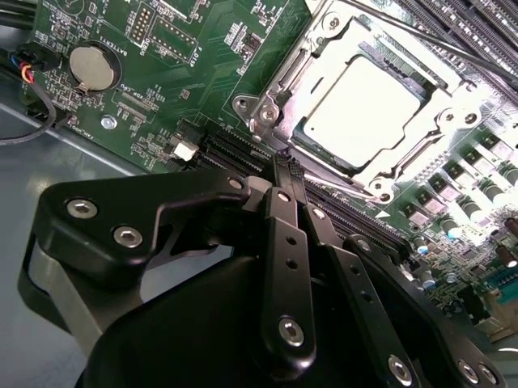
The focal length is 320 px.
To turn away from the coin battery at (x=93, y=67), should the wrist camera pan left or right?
right
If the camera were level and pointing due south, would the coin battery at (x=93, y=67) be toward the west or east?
east
